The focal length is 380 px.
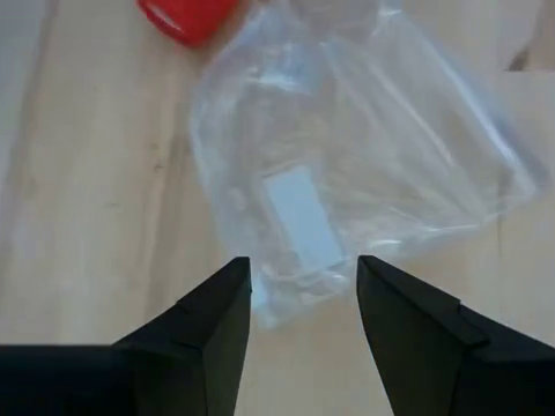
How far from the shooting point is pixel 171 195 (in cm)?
21.0

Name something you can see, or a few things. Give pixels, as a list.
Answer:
- clear bag (352,162)

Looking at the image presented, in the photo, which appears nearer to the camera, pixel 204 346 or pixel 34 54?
pixel 204 346

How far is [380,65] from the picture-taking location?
20.6 cm

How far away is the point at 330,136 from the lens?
20.3 centimetres

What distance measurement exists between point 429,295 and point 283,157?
0.136 m

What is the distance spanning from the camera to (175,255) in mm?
203

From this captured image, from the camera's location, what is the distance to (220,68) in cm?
22.1

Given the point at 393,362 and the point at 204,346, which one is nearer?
the point at 204,346

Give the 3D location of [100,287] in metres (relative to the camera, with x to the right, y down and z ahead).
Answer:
(-0.100, 0.045, 0.205)

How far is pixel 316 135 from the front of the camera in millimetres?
204

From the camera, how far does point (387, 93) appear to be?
203 mm

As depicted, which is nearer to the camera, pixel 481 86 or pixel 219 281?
pixel 219 281

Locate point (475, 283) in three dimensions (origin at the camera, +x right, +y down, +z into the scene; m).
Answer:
(0.093, 0.036, 0.179)

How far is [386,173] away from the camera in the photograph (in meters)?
0.195

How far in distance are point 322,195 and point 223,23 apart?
124mm

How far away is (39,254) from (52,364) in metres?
0.217

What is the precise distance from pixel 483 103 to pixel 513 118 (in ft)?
0.052
